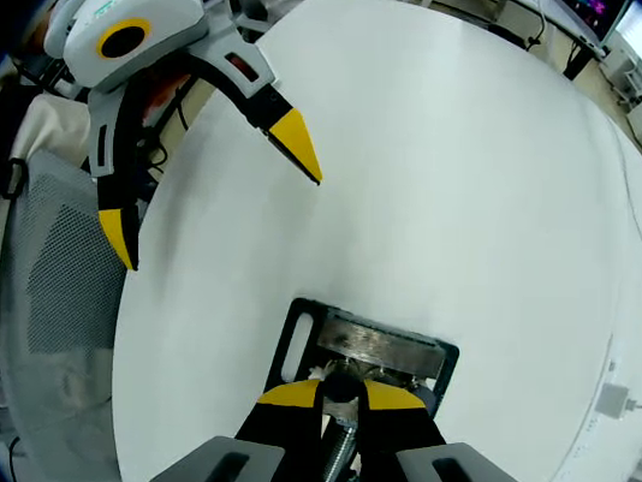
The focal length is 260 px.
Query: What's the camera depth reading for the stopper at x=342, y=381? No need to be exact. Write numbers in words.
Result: Eleven centimetres.
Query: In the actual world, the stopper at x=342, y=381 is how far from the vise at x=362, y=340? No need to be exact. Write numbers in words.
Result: Three centimetres.
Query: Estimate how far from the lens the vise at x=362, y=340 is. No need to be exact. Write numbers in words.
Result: Fourteen centimetres.
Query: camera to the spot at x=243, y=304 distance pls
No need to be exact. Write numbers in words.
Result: Nineteen centimetres.
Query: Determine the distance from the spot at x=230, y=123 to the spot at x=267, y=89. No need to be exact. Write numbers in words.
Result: Thirteen centimetres.
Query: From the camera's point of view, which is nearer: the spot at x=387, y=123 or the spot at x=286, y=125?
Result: The spot at x=286, y=125.
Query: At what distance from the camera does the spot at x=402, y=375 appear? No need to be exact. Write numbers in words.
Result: Thirteen centimetres.
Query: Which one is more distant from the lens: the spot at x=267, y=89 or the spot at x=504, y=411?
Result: The spot at x=504, y=411.
